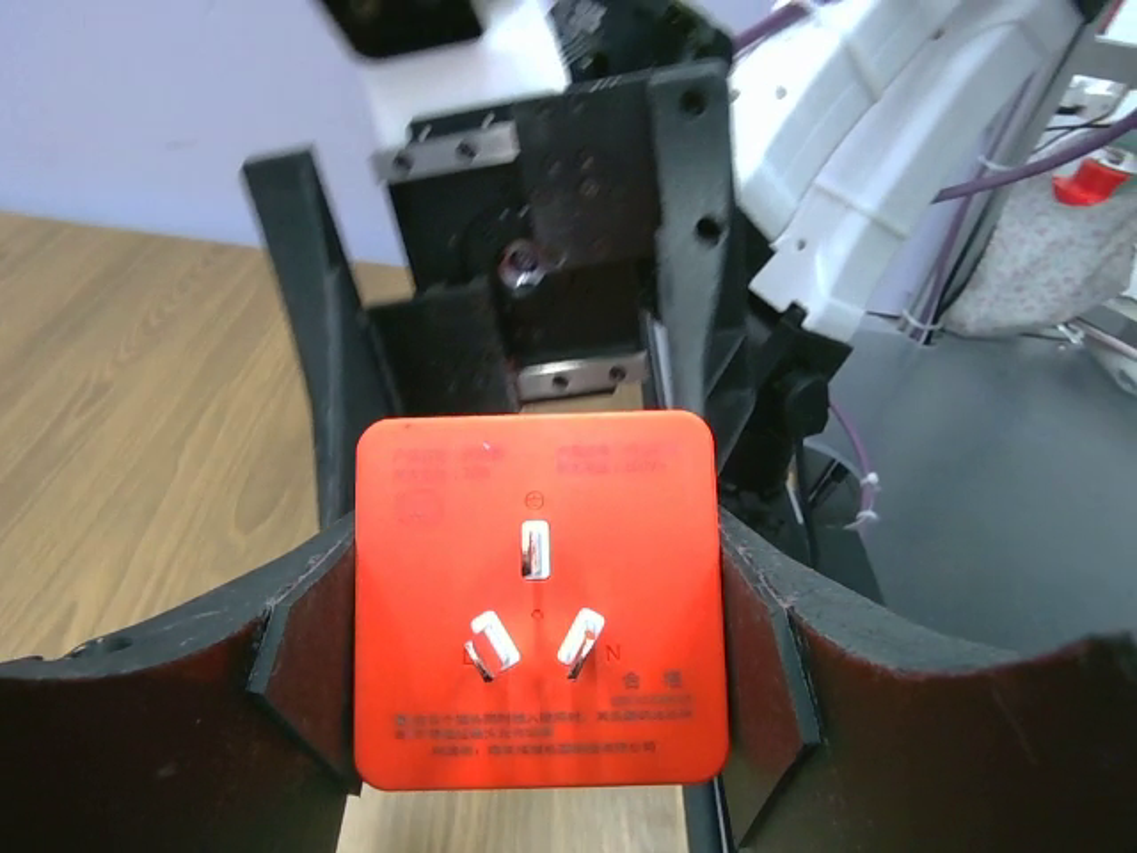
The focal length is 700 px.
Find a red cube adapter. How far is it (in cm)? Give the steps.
Pixel: (539, 590)
Edge pixels: (531, 417), (543, 786)
Apparent size = √((543 - 531)² + (786 - 417)²) = 369 px
Physical size ≈ 5.9 cm
Depth = focal length · physical size / apparent size = 700 · 5.9 / 369 = 11.2 cm
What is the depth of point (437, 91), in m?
0.207
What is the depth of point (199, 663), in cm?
6.8
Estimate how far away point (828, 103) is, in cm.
31.9
